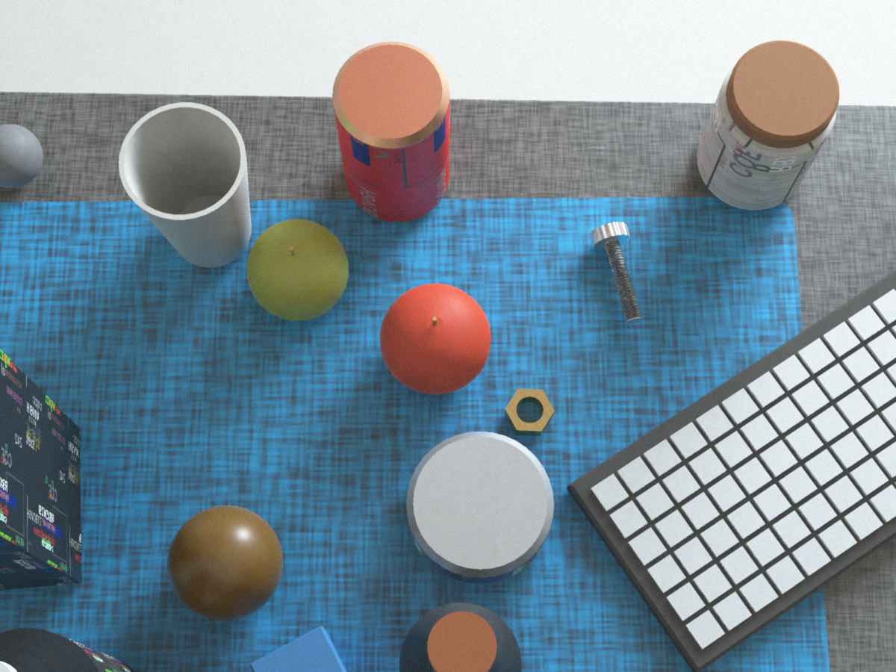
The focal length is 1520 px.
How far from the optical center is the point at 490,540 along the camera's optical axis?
2.840 ft

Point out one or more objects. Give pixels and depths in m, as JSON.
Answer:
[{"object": "can", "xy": [479, 507], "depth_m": 0.871}, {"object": "bolt", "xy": [611, 244], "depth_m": 0.937}]

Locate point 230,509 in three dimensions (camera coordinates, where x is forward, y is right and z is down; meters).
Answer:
(0.856, -0.123, 0.098)

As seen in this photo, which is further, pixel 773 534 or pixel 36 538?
pixel 773 534

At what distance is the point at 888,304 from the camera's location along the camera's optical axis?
3.036 feet

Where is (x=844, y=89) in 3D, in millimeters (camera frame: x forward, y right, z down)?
(2000, 522, -323)

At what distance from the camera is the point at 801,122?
86.1cm

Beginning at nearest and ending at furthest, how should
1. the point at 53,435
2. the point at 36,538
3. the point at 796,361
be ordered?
the point at 36,538 → the point at 53,435 → the point at 796,361

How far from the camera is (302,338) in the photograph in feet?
3.074

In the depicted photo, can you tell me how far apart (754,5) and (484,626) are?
154.1 centimetres

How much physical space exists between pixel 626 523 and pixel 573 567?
0.042 m

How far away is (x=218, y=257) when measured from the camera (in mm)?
932

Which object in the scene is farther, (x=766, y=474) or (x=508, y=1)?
(x=508, y=1)

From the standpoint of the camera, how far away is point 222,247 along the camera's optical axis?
36.02 inches

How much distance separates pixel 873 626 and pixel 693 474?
0.136m

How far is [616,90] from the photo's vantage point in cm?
200.0

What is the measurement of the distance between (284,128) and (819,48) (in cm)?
122.3

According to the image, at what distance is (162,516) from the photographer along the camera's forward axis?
905mm
